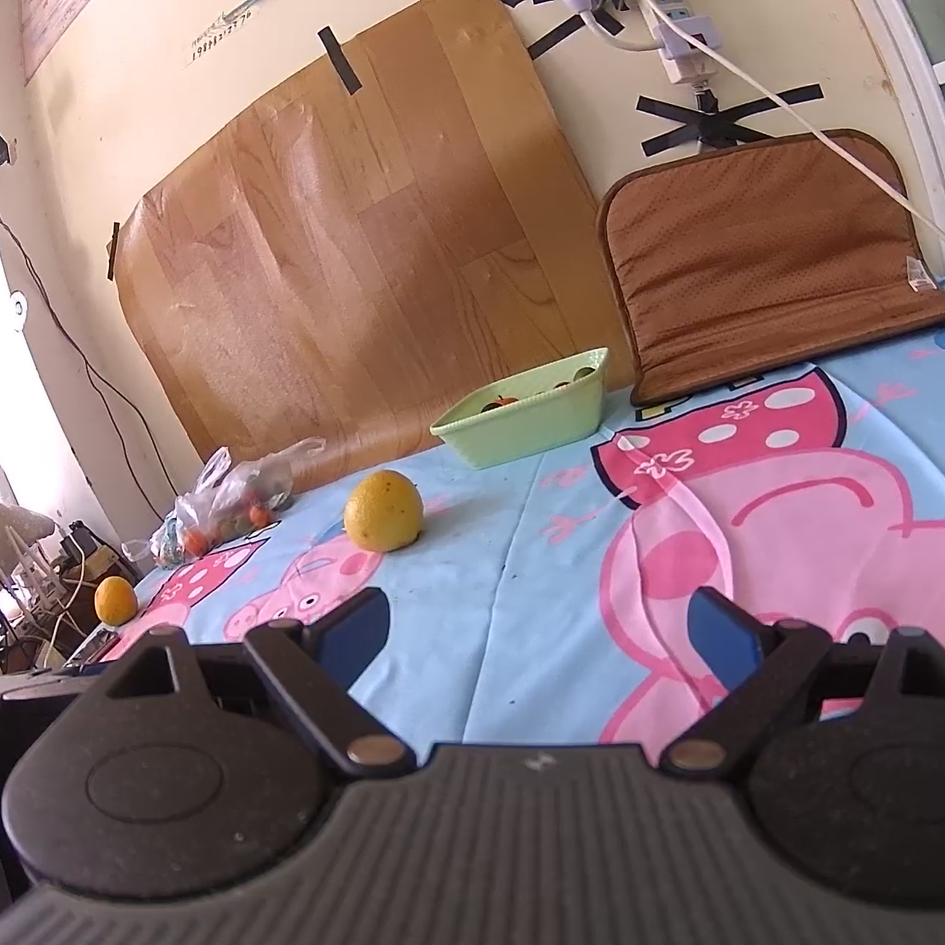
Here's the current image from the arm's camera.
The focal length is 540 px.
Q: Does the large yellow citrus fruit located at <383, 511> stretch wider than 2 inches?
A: yes
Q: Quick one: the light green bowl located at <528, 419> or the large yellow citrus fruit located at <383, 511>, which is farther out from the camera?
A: the light green bowl
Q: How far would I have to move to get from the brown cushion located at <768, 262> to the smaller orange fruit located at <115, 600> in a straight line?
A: 34.4 inches
